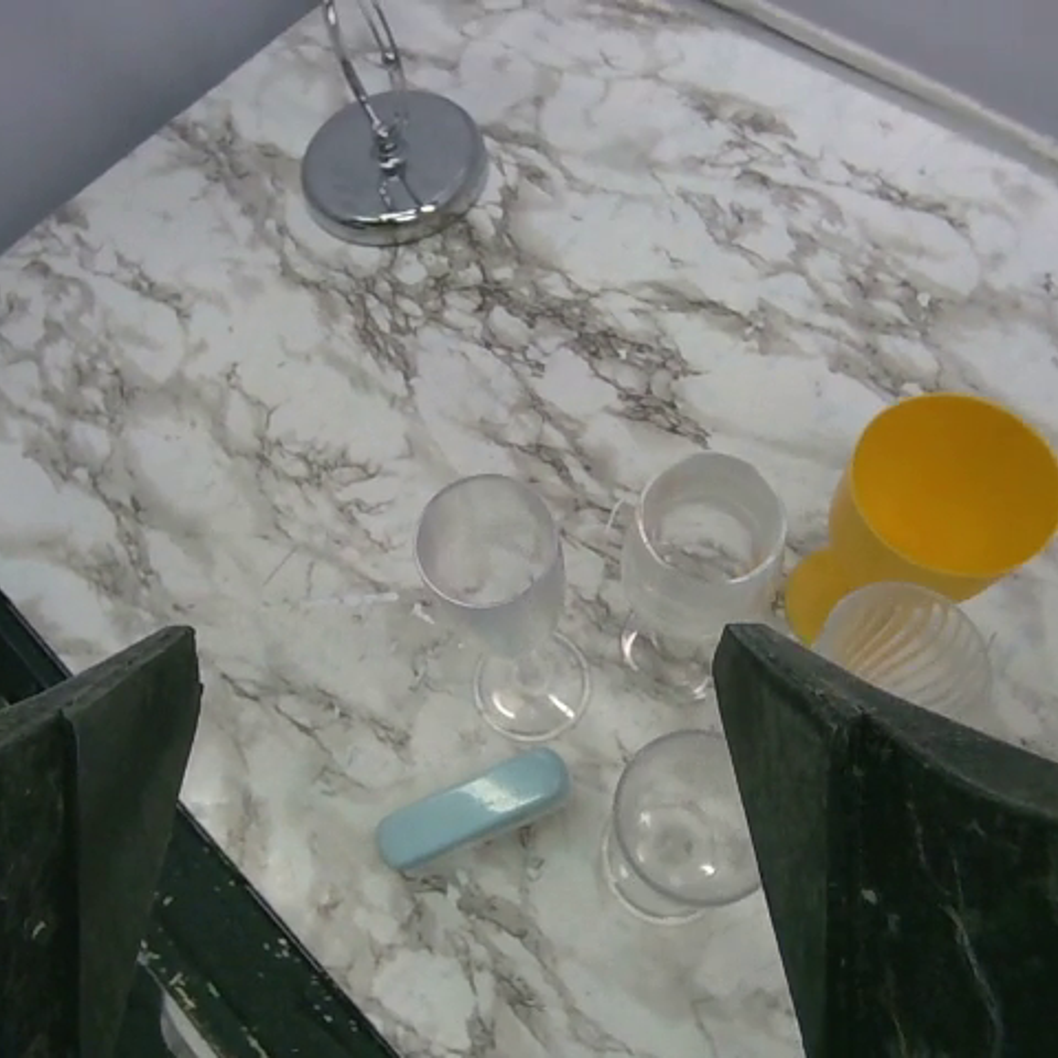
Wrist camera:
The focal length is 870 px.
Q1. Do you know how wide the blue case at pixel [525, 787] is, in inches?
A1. Approx. 1.1 inches.

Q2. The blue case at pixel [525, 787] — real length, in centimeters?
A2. Approx. 10.5 centimeters.

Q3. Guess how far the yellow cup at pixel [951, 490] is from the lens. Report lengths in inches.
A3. Approx. 15.0 inches.

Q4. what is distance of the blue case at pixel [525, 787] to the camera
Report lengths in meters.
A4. Approx. 0.434 meters.

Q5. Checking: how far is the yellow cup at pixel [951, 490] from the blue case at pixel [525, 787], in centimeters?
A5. Approx. 24.3 centimeters.

